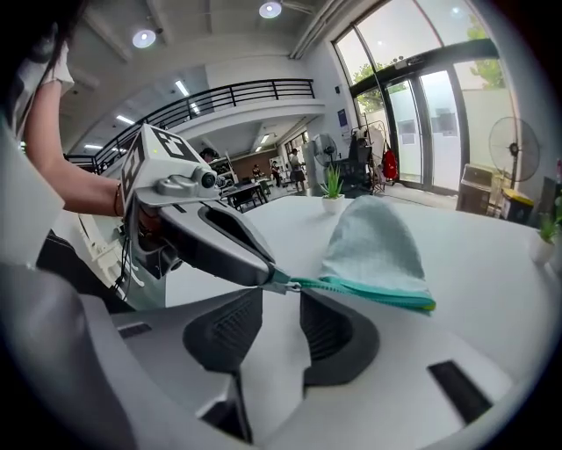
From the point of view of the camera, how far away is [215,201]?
5.94 inches

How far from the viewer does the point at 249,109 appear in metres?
2.826

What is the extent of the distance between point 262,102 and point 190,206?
4235 mm

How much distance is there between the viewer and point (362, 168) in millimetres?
2177

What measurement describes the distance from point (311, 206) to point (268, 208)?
7.75 inches

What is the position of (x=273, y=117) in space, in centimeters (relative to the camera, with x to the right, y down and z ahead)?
(-20.6, -291.8, 312.7)

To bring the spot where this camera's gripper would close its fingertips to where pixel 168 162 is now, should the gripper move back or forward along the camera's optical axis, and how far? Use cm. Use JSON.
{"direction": "back", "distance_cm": 2.1}

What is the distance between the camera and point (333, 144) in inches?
141.79

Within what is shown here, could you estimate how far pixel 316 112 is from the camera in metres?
3.311

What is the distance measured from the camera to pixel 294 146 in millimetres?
4688

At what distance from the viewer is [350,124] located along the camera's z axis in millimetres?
2745

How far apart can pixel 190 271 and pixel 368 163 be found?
2981 mm

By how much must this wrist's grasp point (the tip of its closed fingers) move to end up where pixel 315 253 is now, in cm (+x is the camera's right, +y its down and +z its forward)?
(7.1, 0.6, 12.9)

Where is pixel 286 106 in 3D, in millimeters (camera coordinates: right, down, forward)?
(165, -3276, 3062)

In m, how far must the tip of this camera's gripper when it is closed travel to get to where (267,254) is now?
0.026

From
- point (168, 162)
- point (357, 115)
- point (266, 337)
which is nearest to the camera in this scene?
point (168, 162)

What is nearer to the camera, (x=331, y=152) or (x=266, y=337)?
(x=266, y=337)

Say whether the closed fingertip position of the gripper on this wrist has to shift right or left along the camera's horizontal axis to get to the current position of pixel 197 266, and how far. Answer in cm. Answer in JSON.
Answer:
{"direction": "left", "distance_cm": 5.6}

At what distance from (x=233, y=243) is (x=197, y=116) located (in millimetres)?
4582

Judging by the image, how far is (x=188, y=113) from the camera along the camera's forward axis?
2612 mm

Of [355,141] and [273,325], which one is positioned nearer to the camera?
[273,325]

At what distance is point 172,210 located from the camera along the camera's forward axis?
0.287ft

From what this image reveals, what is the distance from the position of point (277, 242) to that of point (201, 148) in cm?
515.5

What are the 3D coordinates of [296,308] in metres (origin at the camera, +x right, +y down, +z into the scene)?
(0.019, 0.109, 0.149)

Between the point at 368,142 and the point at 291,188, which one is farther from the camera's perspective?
the point at 291,188

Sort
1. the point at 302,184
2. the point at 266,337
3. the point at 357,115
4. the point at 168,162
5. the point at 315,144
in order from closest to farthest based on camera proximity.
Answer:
the point at 168,162, the point at 266,337, the point at 357,115, the point at 315,144, the point at 302,184

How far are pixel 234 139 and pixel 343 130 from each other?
3694 mm
